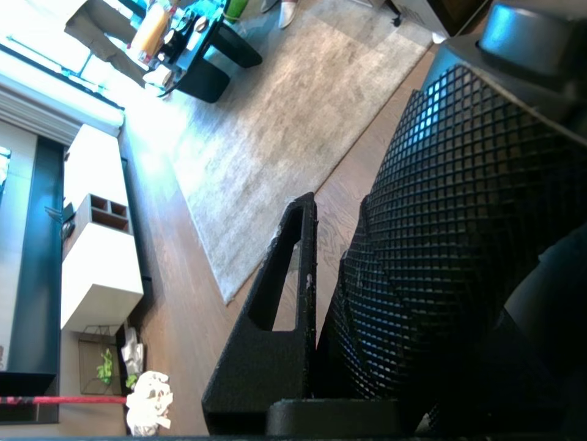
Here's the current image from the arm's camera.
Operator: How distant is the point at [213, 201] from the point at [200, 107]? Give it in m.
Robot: 0.96
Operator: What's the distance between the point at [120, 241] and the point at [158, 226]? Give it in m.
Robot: 0.27
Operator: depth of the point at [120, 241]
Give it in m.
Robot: 2.79
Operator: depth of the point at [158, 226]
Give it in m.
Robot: 2.92
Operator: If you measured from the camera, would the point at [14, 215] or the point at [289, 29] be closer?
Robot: point at [289, 29]
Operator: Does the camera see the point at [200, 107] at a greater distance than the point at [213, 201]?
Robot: yep
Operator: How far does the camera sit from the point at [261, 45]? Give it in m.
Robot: 2.67
